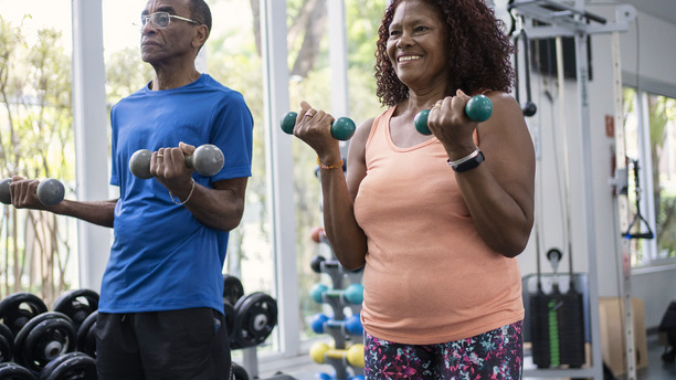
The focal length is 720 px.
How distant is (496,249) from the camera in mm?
1090

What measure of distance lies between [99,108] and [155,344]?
1.63 m

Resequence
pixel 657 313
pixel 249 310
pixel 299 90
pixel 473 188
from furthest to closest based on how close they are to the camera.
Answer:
pixel 657 313 > pixel 299 90 > pixel 249 310 > pixel 473 188

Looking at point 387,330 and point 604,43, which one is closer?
point 387,330

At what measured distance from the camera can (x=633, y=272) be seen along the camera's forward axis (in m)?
5.62

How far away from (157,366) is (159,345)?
0.04 metres

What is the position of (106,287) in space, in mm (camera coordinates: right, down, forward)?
(-466, 197, 1432)

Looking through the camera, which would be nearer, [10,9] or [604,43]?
[10,9]

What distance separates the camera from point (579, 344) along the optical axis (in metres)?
3.49

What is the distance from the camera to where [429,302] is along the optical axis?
3.54 ft

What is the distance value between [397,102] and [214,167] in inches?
14.7

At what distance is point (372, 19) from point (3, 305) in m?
2.69

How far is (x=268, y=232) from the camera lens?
3.50 m

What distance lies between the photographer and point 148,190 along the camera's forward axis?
1430 millimetres

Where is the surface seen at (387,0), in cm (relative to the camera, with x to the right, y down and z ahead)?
(29, -111, 423)

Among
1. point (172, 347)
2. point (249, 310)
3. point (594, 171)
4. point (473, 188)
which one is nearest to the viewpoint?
point (473, 188)

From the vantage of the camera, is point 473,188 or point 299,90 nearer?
point 473,188

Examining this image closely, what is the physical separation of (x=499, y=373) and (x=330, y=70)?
3.02m

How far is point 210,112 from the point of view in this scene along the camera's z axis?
1.44m

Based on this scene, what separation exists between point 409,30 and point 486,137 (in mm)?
229

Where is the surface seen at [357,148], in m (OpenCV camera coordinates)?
(0.03, -0.07, 1.28)

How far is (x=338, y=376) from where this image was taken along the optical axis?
2.83 meters

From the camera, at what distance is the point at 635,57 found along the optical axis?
225 inches
